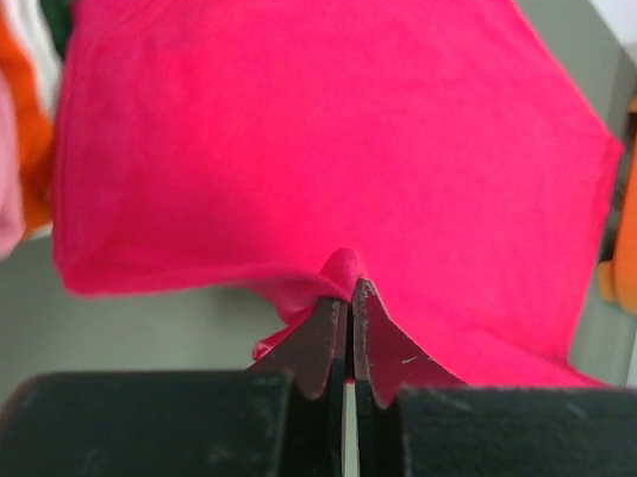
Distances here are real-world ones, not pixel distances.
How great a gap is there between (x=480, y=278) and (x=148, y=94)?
359mm

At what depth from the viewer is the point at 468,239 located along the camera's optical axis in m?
0.461

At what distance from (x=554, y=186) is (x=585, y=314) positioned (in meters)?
0.209

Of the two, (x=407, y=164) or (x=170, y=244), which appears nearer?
(x=170, y=244)

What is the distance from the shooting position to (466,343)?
0.467 metres

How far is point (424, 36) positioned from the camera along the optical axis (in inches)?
15.95

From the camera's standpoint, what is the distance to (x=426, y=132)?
41.5 cm

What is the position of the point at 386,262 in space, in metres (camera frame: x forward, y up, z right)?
(0.399, -0.020, 0.059)

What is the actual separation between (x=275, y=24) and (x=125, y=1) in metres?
0.099

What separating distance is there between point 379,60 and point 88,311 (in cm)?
28.1

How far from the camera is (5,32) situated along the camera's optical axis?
212 mm

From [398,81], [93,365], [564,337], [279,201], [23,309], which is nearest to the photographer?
[23,309]

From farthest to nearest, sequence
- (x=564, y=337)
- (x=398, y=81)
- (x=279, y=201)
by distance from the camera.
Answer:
(x=564, y=337)
(x=398, y=81)
(x=279, y=201)

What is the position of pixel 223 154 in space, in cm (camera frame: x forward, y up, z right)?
(30.6, 5.5, -6.1)

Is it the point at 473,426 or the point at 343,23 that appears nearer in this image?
the point at 473,426

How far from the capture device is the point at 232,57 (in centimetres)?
30.6

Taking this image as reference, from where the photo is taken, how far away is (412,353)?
8.7 cm

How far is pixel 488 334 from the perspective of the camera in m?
0.490

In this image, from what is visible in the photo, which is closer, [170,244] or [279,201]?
[170,244]

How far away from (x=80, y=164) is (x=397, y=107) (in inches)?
9.87

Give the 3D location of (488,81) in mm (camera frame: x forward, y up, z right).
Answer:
(462, 161, 175)

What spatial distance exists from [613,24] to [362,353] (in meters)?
0.727

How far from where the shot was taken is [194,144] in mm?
295
